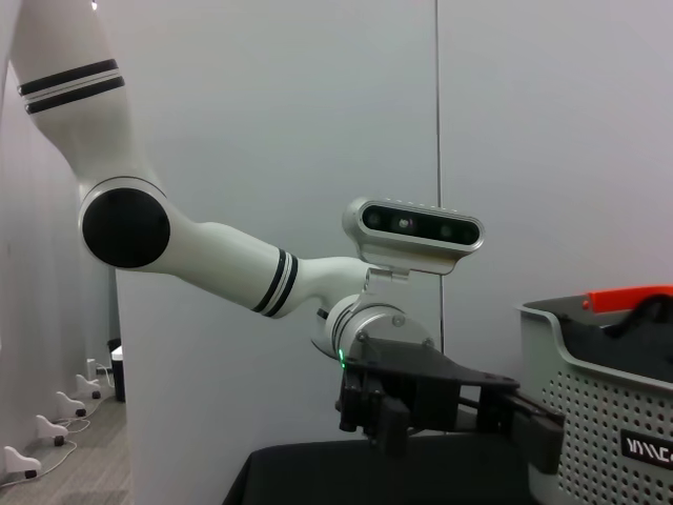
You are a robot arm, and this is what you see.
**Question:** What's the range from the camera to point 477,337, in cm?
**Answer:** Around 80.7 centimeters.

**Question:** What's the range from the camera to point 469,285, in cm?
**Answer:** Around 80.0 centimeters.

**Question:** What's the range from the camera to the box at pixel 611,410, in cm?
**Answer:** Around 50.7 centimeters.

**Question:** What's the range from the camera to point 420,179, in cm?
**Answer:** Around 78.2 centimeters.

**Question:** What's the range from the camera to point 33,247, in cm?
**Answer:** Around 219.3 centimeters.

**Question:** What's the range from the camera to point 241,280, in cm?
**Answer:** Around 46.5 centimeters.

